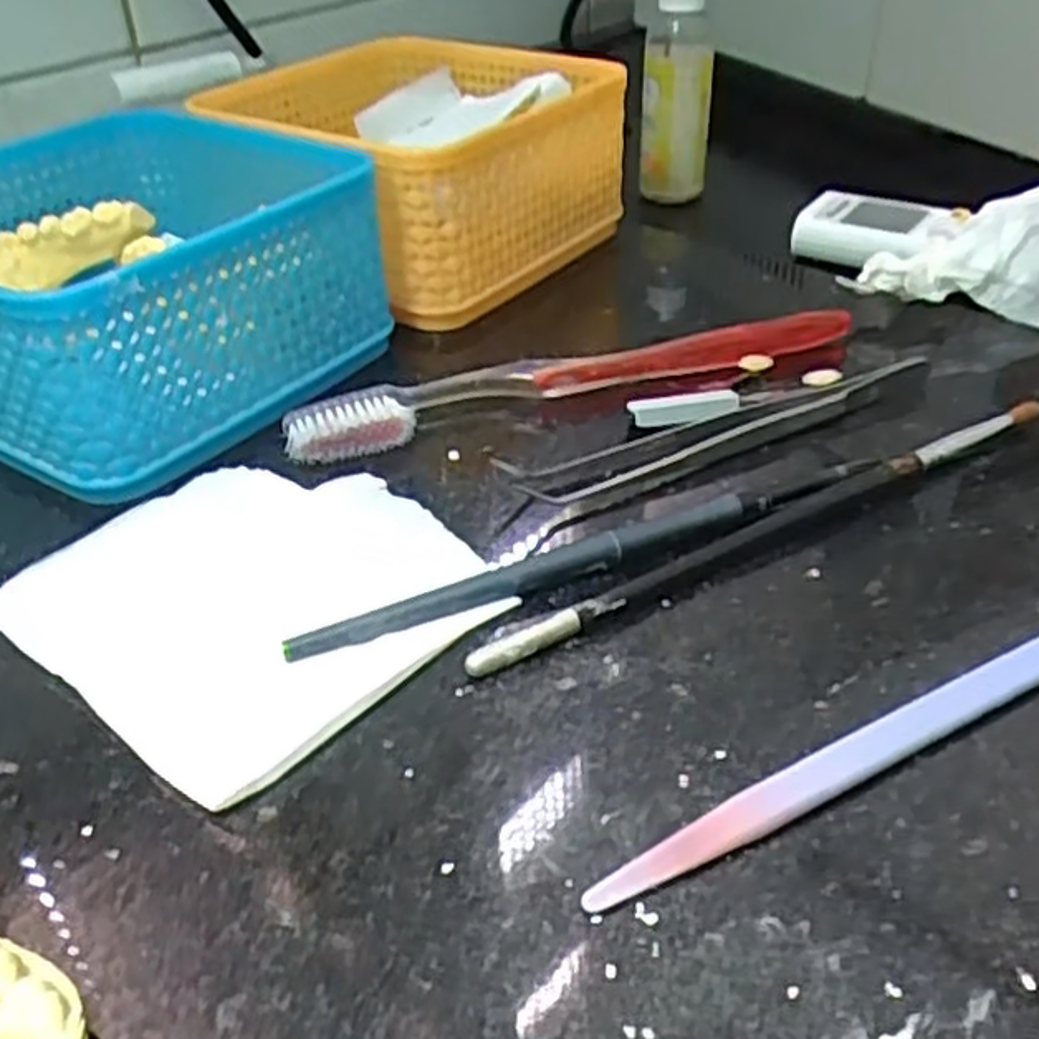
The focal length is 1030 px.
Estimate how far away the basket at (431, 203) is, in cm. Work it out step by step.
Opposite edges: (187, 106), (626, 106)
Actual size across the view ~ 17.6 cm
Size in pixels = 626 - 187 = 439 px
Distance from the camera = focal length * actual size / size in pixels = 1030 * 17.6 / 439 = 41.3 cm
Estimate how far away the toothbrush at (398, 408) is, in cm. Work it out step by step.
Opposite edges: (285, 440), (852, 318)
Actual size across the view ~ 18.2 cm
Size in pixels = sqrt((852 - 285)**2 + (440 - 318)**2) = 580 px
Distance from the camera = focal length * actual size / size in pixels = 1030 * 18.2 / 580 = 32.3 cm
